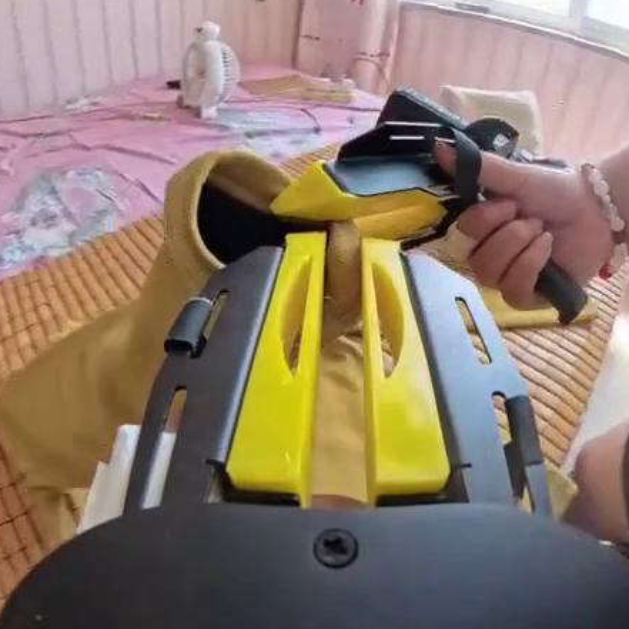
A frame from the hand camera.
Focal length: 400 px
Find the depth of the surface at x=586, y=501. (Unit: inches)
16.3

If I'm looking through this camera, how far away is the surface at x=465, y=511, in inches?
2.2

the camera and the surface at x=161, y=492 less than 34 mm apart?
No.

